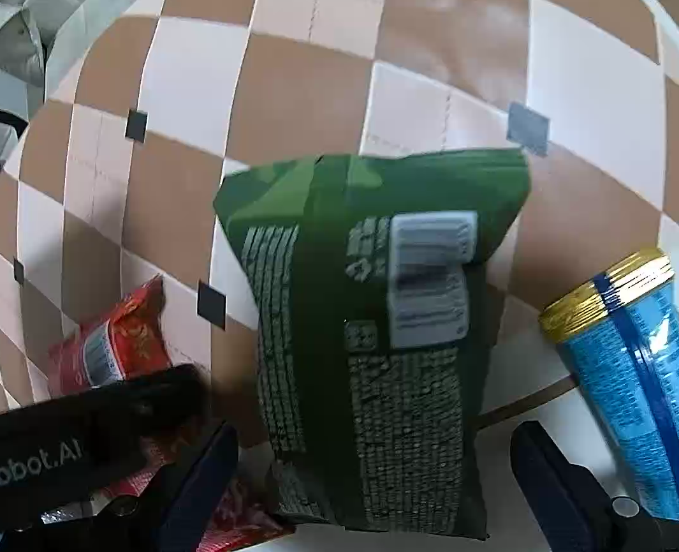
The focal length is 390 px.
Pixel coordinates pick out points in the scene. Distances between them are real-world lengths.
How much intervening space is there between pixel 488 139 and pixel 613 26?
6.5 cm

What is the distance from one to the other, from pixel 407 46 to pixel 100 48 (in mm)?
147

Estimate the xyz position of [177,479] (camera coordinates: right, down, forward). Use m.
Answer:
(-0.040, 0.047, 0.079)

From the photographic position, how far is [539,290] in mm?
102

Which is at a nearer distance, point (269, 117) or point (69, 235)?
point (269, 117)

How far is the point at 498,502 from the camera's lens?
0.366ft

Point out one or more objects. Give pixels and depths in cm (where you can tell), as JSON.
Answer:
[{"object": "green snack bag", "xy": [375, 332]}, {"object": "red bag", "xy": [119, 344], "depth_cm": 12.5}]

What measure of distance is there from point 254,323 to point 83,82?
15.1 centimetres

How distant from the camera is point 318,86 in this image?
115 millimetres

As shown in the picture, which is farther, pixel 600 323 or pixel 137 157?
pixel 137 157

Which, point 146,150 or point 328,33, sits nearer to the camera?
point 328,33

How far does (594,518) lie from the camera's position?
58 mm

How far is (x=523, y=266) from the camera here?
0.103 meters

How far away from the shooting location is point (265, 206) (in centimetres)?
11.3

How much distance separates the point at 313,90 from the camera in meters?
0.116

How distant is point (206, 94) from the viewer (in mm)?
127

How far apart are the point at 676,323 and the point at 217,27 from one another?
181 mm

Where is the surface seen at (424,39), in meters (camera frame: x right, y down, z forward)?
(0.024, -0.074, 0.104)
